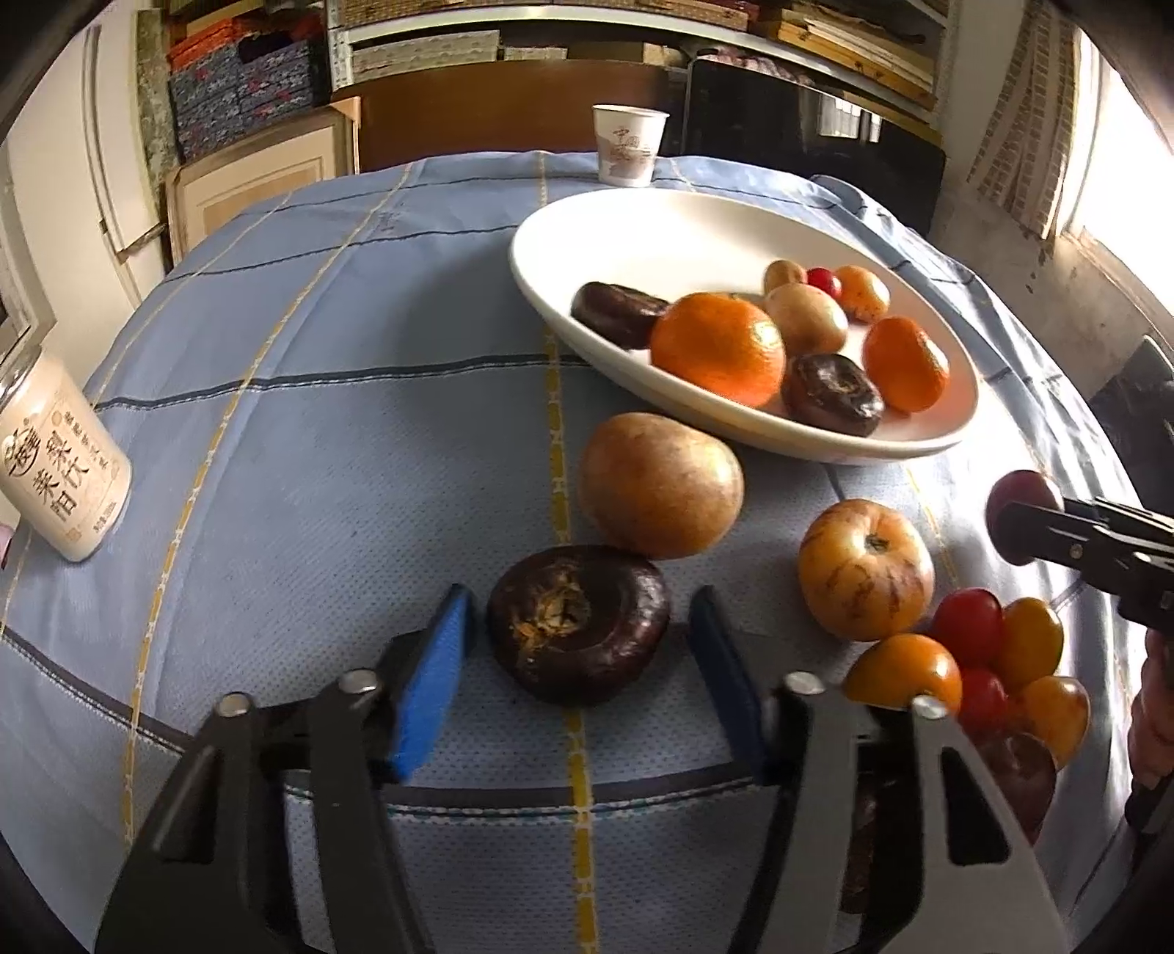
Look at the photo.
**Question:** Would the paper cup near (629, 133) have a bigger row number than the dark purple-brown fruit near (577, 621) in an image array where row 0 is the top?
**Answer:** No

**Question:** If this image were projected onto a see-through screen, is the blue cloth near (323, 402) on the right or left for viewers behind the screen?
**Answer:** Right

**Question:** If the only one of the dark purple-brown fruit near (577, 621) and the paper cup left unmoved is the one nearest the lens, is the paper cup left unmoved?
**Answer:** No

